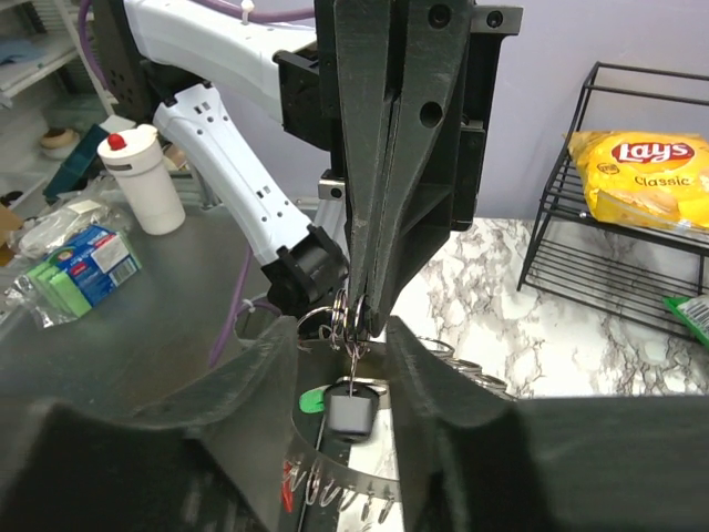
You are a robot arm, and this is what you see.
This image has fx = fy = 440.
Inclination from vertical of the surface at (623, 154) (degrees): 85
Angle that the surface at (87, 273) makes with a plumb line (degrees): 4
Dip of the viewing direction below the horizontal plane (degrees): 45
